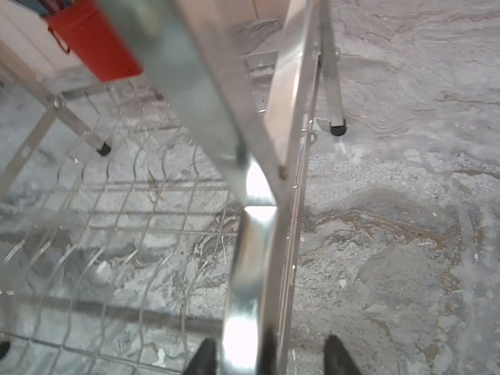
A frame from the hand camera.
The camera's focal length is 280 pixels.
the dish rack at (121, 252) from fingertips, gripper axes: left 14.9 cm, down 9.7 cm, forward 17.4 cm
